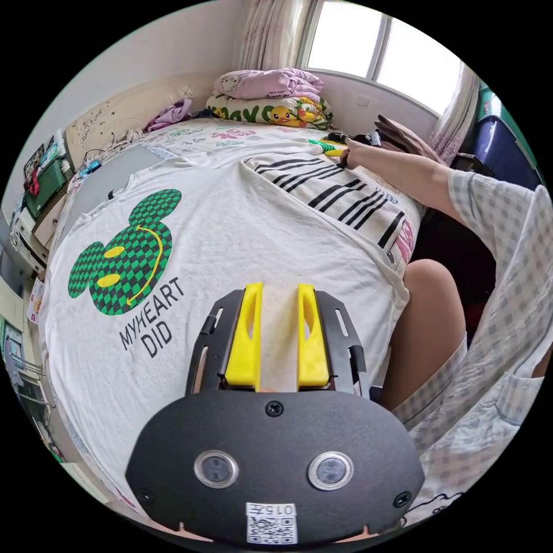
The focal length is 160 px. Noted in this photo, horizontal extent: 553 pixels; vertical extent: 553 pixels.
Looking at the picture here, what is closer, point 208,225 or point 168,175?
point 208,225

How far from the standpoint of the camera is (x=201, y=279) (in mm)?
191

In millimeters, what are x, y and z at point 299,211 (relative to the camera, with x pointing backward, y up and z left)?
(-263, 123, -34)

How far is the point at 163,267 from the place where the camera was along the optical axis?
0.631ft

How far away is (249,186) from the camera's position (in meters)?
0.28

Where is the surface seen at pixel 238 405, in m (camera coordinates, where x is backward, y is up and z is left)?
(-0.046, -0.043, 0.014)

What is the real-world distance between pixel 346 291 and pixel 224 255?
172 millimetres

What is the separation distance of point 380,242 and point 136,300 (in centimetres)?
40.7

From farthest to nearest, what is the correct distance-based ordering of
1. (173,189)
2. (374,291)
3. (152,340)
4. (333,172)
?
1. (333,172)
2. (173,189)
3. (374,291)
4. (152,340)

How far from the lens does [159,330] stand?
15.4 cm

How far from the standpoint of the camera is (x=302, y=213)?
10.31 inches

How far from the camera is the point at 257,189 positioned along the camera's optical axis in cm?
27.7

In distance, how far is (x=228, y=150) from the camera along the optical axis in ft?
1.36

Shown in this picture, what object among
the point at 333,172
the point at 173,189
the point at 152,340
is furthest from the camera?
the point at 333,172

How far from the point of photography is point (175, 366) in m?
0.14

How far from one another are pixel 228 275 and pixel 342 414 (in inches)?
7.32

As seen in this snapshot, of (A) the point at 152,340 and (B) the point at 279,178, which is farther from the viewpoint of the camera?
(B) the point at 279,178

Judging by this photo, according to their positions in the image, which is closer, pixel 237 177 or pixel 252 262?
pixel 252 262

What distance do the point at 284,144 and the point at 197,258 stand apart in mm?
559

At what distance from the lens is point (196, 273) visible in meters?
0.19

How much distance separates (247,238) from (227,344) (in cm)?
18.3

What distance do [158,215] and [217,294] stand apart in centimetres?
21.7

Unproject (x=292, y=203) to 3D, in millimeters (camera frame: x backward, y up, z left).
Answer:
(-271, 143, -23)
